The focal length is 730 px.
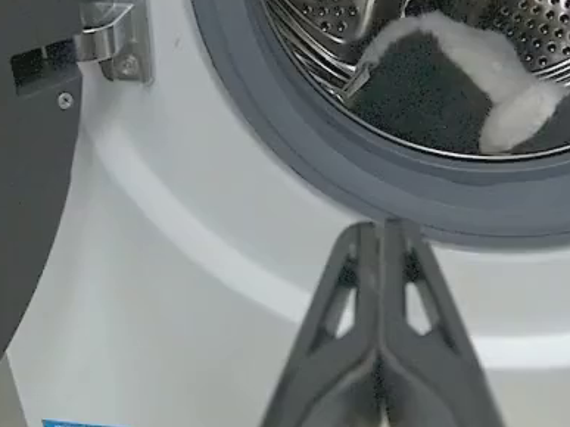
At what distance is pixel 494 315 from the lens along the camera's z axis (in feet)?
1.475

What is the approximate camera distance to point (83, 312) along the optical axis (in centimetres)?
48.0

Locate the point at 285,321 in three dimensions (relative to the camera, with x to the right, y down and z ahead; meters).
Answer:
(-0.001, 0.068, 0.458)

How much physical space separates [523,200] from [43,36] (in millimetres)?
280

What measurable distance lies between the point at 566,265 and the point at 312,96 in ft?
0.622

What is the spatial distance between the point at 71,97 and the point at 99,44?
31mm

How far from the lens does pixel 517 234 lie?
1.384ft

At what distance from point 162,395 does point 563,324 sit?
0.274 metres

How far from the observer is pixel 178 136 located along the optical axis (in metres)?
0.420

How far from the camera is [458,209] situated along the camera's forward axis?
422 millimetres

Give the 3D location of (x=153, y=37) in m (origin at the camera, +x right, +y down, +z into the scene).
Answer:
(-0.070, -0.093, 0.389)

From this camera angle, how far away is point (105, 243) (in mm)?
446

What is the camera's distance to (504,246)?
0.426 meters

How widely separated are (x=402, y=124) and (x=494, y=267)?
0.435 ft

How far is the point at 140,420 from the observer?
1.749 feet

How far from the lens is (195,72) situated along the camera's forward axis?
398 millimetres

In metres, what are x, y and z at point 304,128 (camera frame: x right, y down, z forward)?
(0.010, -0.047, 0.406)
